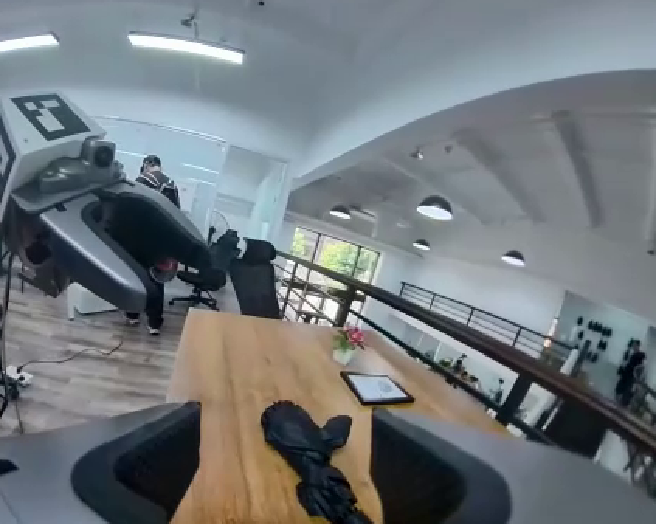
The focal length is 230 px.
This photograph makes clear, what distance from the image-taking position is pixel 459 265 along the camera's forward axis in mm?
5958

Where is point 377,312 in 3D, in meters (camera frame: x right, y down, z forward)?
(1.497, 1.467, 6.876)

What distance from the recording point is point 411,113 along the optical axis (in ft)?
5.015

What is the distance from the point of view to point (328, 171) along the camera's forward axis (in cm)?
288.3

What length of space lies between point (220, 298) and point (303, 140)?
9.154ft

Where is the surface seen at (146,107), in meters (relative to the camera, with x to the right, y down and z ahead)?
(-2.337, -2.245, 2.359)

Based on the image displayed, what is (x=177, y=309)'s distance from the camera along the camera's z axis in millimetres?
2492

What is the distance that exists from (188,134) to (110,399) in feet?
10.891

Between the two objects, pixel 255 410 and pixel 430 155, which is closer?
pixel 255 410

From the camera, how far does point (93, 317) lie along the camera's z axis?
1552mm

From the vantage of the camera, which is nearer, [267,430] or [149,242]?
[149,242]

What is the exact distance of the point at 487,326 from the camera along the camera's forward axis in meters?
5.131

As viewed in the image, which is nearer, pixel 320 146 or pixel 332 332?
pixel 332 332

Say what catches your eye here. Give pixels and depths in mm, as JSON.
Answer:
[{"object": "umbrella", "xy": [320, 470], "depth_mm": 265}]

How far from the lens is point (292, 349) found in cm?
77.3

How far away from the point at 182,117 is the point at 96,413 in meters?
3.539

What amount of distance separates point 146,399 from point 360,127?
278.8 cm

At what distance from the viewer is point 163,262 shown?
17.6 cm
